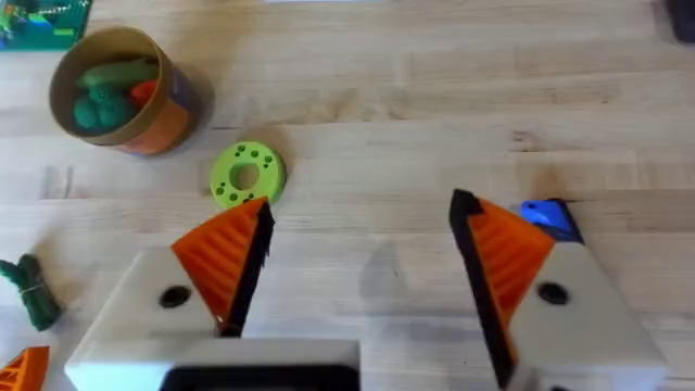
1. Please determine how far apart the dark green vegetable seen at column 30, row 292 and point column 306, row 274 are. Answer in millimeters. No need to be exact.
340 millimetres or so.
2. Please determine how far apart the bucket seen at column 119, row 92 and point column 53, row 218 are. Answer in millimeters. No need to be exact.
209 millimetres or so.
3. Please determine how far apart point column 304, row 299 and point column 381, row 361 are. Answer in millimeters. No need to be exact.
106 millimetres or so.
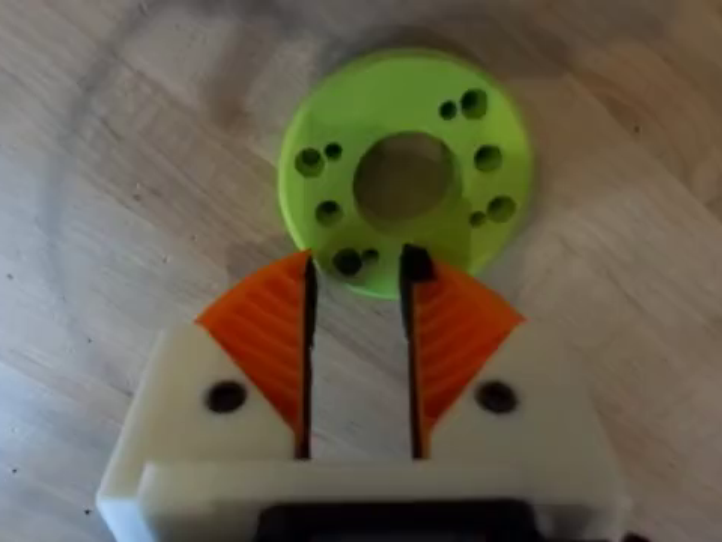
4. Please determine how far apart the lime disc seen at column 402, row 167 and point column 406, row 244 are. Answer in millimeters. No need to be exact.
31 millimetres or so.
5. Please determine how far apart point column 584, row 294 and point column 109, row 128 are. Answer in millimeters. No need to be exact.
196 millimetres or so.
6. Please determine how far apart point column 467, row 157 and point column 621, row 420 are. Answer in millimeters. No need to be exact.
148 millimetres or so.
